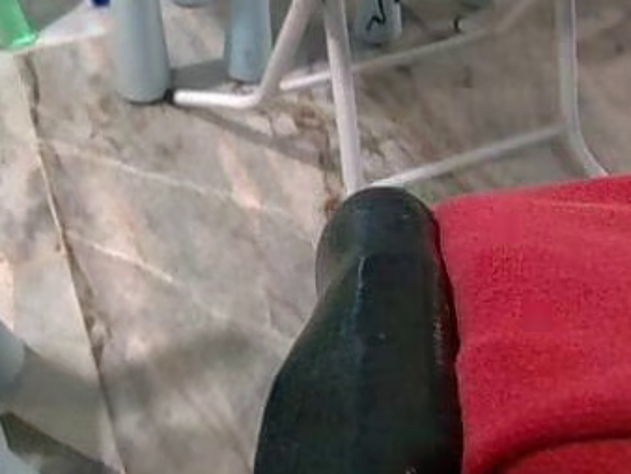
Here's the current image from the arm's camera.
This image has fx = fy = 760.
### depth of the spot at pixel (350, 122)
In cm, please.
Around 85.6 cm

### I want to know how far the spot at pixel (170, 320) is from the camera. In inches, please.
Around 37.6 in

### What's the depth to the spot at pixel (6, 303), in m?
Around 0.968 m

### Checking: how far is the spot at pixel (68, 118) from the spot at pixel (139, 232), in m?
Around 0.256 m

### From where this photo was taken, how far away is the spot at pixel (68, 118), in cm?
Around 116.8 cm

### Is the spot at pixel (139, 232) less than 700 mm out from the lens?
No

